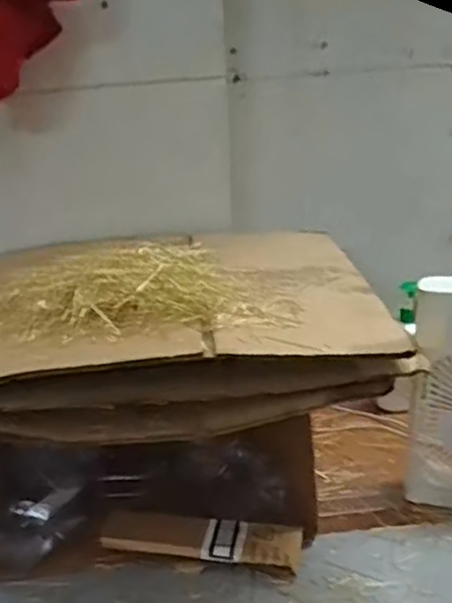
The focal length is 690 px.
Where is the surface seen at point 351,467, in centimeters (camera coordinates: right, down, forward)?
(16.3, 21.6, 88.0)

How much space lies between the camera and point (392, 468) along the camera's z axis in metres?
0.89

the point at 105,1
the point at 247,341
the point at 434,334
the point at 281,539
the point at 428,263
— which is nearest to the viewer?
the point at 247,341

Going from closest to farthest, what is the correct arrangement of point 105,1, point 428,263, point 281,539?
point 281,539 → point 105,1 → point 428,263

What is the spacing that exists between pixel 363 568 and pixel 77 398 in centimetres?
32.6

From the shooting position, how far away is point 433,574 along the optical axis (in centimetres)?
64.8

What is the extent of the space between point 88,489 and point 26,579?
11.1cm

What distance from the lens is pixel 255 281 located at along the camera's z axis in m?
0.72

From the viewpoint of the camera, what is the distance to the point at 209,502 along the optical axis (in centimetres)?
73.7

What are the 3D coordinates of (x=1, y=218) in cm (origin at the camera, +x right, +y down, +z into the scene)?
(-29.0, -10.5, 89.1)

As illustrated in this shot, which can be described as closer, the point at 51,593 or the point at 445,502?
the point at 51,593

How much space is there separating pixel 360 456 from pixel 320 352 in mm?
372

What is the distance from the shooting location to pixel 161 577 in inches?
24.99

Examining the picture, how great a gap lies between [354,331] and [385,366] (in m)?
0.05

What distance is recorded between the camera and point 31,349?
605mm

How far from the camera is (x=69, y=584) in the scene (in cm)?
62.0

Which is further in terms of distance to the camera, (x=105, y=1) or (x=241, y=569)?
(x=105, y=1)

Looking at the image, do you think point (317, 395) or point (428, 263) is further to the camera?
point (428, 263)

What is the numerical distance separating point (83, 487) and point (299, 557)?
0.23 metres

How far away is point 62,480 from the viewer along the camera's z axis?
71.0cm

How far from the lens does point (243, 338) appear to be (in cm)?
59.6

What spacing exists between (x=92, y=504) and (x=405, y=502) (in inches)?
14.55

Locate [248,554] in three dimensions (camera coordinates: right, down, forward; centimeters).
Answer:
(2.3, 24.5, 64.3)
